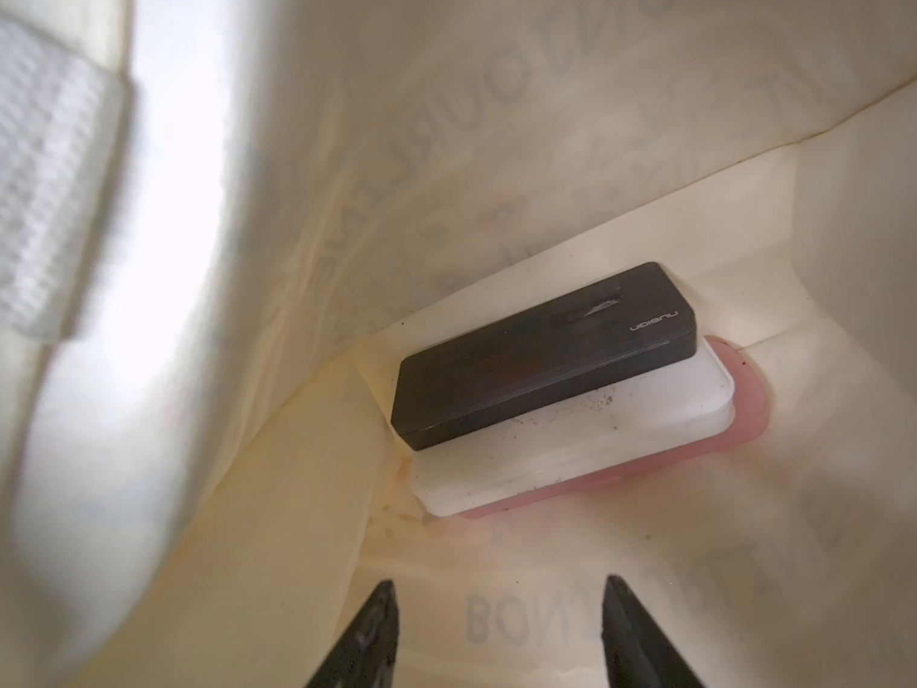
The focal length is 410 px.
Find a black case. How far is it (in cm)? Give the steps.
Pixel: (614, 330)
Opposite edges: (523, 311), (554, 402)
Span in the image = sqrt((554 - 523)^2 + (402 - 311)^2) = 96 px
Actual span: about 6.3 cm
Depth = focal length * actual span / span in the image = 410 * 6.3 / 96 = 26.9 cm
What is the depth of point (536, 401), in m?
0.26
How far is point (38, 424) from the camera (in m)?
0.07
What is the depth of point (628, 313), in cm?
24.7
